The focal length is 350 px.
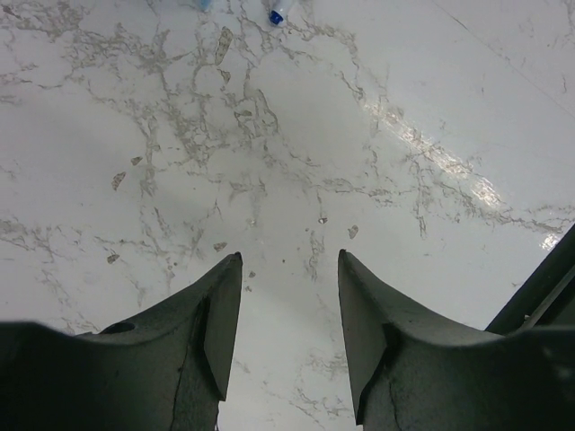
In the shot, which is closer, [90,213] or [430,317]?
[430,317]

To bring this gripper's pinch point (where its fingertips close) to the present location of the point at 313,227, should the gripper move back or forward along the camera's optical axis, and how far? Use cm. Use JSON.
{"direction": "forward", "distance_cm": 12.5}

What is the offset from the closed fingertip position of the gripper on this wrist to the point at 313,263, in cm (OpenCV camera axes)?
(1.8, 1.8, 12.9)

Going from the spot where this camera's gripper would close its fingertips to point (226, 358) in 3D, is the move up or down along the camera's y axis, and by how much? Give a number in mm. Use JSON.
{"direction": "down", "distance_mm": 29}

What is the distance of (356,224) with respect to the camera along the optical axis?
0.274m

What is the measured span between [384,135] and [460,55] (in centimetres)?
7.9

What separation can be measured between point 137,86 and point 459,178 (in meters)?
0.251

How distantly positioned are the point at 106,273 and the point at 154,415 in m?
0.247

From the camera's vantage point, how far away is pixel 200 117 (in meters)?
0.260

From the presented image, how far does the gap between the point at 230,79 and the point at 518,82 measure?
8.39 inches

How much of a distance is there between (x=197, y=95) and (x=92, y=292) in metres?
0.176

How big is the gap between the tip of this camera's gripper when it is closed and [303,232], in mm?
126

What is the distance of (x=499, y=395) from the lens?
4.0cm

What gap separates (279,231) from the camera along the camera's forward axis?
0.274 metres

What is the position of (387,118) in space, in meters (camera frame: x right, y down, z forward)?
(0.071, -0.074, 0.262)

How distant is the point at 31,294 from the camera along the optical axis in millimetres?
280

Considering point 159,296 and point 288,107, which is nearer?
point 288,107

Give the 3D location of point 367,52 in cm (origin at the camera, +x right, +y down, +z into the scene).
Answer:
(5.5, -11.9, 25.4)

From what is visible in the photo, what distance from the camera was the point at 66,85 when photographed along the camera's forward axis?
256 millimetres

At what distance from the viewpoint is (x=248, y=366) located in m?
0.291

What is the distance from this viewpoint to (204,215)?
0.272 meters

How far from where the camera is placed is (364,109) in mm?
261

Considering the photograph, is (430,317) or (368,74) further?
(368,74)

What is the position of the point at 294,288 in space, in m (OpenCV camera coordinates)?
(0.001, 0.057, 0.281)

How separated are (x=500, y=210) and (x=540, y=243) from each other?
0.044 m
